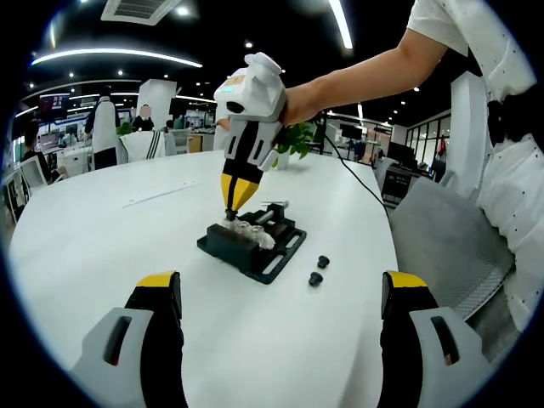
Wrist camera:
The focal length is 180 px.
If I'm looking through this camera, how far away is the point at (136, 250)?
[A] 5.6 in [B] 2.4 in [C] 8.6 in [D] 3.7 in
[C]
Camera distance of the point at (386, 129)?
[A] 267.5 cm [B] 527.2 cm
[B]
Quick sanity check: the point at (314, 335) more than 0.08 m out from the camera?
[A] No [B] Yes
[B]
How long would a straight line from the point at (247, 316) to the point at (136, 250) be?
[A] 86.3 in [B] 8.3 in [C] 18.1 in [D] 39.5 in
[B]
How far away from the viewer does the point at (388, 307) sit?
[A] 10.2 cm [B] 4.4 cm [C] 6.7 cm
[C]
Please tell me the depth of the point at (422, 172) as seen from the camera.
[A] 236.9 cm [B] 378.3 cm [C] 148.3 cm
[A]
